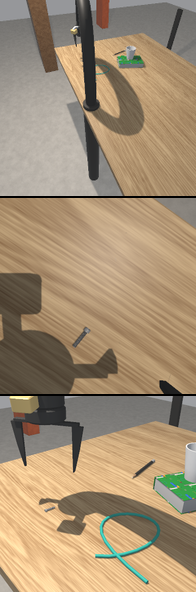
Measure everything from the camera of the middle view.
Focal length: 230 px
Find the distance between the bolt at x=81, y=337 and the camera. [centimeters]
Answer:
22.9 cm
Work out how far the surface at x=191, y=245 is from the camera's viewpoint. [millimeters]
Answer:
236 mm
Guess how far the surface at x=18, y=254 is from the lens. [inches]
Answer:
8.6 in
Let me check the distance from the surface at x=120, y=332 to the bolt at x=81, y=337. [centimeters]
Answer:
4.0 cm
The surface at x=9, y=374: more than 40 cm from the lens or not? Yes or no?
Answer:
no
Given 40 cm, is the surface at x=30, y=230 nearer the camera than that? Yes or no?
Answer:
yes
